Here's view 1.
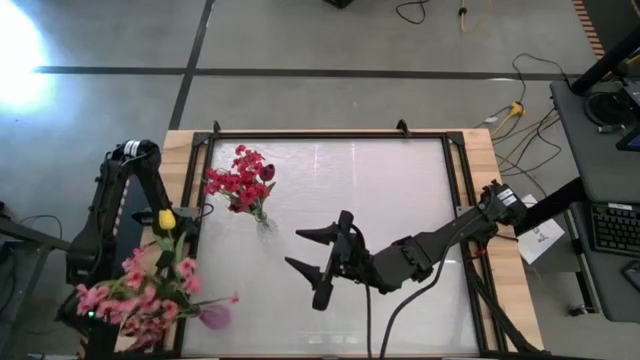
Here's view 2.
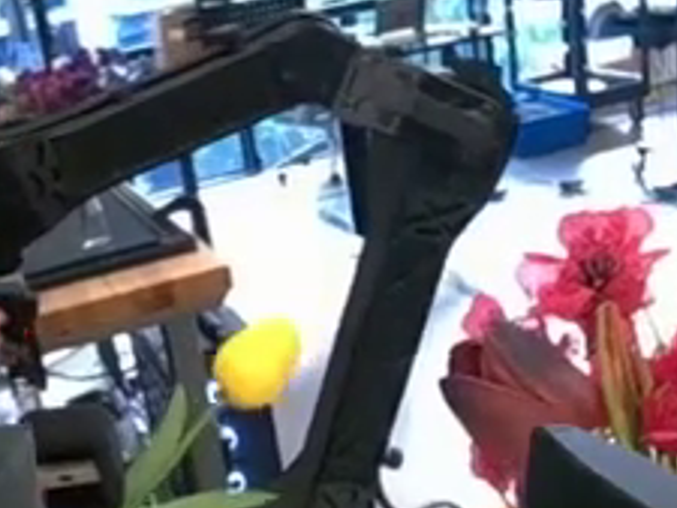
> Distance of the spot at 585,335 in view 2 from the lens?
10.8 in
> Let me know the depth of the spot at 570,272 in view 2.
10.5 in
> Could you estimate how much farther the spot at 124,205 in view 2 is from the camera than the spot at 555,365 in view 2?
64.5 in
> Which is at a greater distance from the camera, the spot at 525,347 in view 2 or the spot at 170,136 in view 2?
the spot at 170,136 in view 2
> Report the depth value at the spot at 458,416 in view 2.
11.3 in
